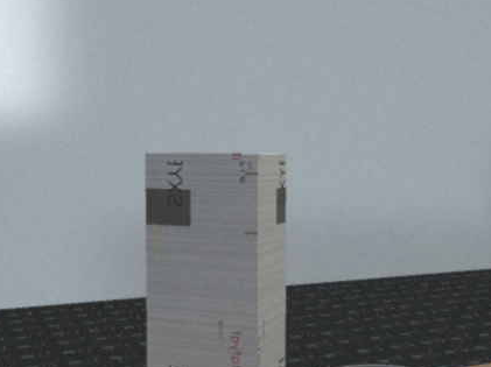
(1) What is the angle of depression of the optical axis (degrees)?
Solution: Roughly 3 degrees.
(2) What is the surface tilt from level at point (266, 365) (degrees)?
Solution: Roughly 90 degrees.
